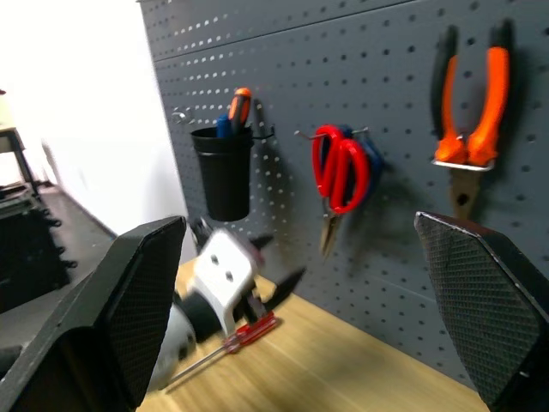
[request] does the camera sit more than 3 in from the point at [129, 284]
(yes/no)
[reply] No.
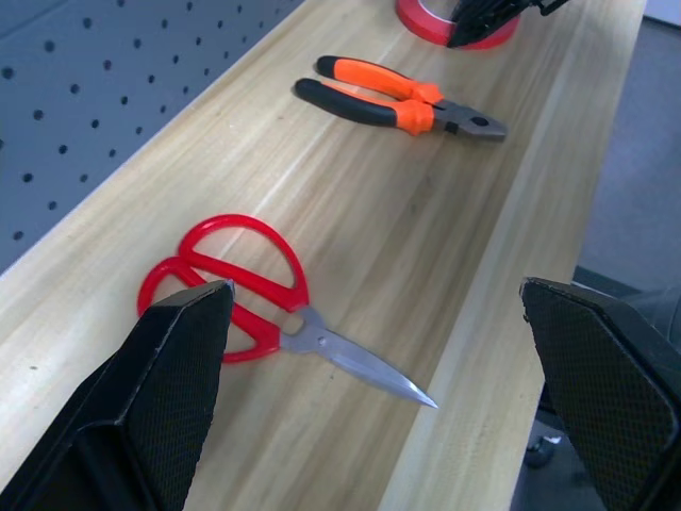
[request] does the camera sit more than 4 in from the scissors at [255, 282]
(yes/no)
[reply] Yes.
